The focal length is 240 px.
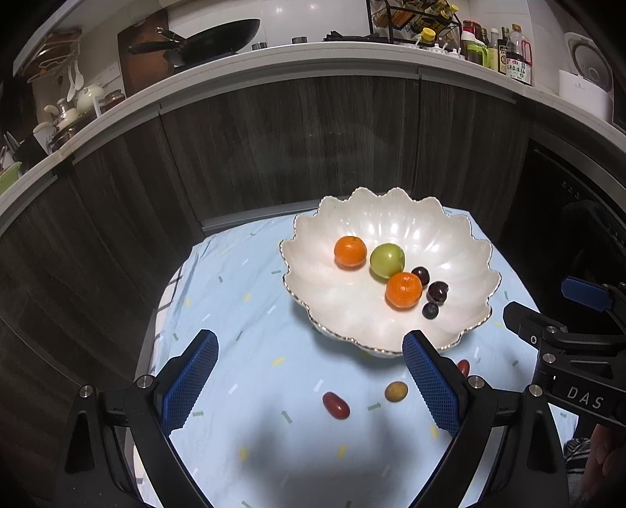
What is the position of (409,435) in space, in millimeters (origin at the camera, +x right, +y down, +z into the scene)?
(101, 172, 183)

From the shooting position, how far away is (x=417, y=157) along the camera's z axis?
0.533m

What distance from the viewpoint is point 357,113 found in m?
0.452

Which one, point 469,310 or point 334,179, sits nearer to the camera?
point 469,310

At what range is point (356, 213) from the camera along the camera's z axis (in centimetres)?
38.5

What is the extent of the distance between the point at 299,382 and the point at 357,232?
0.249m

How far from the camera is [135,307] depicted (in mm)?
731

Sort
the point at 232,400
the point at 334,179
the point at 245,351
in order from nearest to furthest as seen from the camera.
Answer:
the point at 232,400 → the point at 245,351 → the point at 334,179

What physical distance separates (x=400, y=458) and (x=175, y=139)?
2.239ft

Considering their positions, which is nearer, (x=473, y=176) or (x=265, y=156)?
(x=265, y=156)

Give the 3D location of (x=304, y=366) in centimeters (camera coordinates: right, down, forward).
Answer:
(-0.5, 11.4, 25.6)

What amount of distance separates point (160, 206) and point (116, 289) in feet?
1.213

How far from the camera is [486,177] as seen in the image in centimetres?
57.0

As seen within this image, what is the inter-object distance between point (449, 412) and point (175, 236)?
731mm

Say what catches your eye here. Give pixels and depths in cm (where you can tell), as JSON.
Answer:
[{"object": "wok", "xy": [211, 37]}, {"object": "red grape tomato", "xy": [336, 405], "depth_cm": 20.9}, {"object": "white scalloped bowl", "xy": [462, 242], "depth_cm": 31.1}, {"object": "yellow-brown small fruit", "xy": [395, 392], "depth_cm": 20.7}, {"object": "blue cloth", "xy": [234, 305], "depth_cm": 32.6}, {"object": "green apple", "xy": [387, 260], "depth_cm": 30.0}]

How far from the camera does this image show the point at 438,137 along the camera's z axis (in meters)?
0.491

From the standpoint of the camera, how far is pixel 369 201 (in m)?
0.384

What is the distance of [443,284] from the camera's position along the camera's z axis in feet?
0.911
